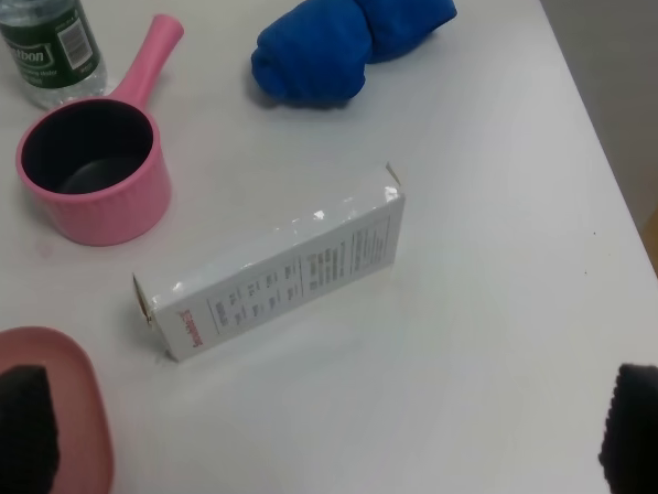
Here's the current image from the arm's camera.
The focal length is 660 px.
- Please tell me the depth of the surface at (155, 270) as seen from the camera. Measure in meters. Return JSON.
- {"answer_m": 0.338}
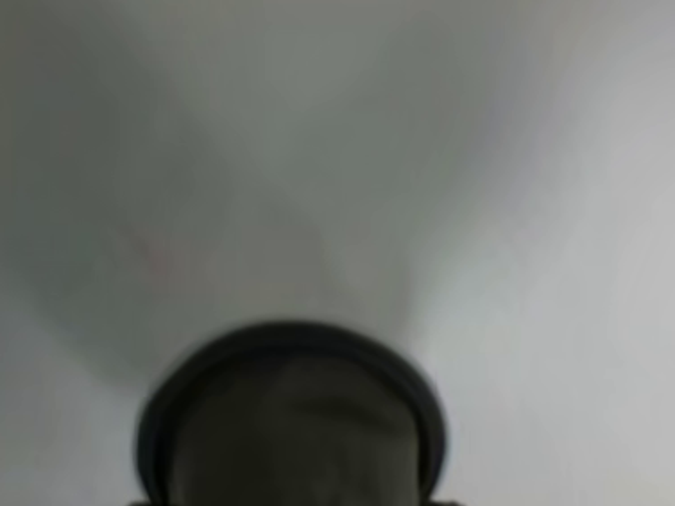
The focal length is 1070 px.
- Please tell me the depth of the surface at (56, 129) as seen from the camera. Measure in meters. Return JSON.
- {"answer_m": 0.123}
